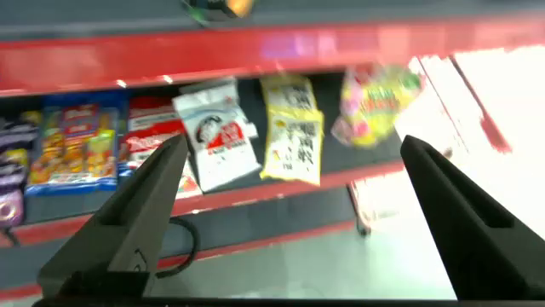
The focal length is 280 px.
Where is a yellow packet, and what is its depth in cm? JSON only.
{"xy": [295, 124], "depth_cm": 67.9}
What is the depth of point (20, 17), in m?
0.219
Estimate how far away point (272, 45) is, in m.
0.257
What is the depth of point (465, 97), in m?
0.574
